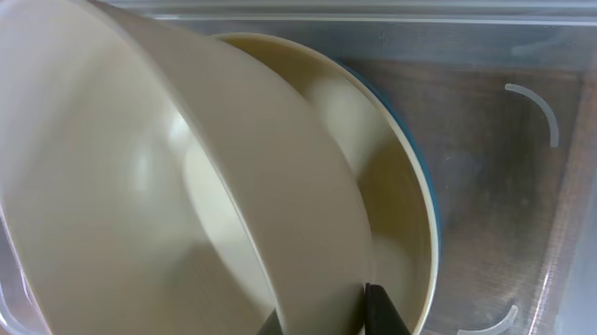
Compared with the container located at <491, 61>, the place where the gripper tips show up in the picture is lower.
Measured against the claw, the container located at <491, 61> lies right.
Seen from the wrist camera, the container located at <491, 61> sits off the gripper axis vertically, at 48 millimetres up.
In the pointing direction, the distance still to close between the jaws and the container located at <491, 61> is 121 millimetres.
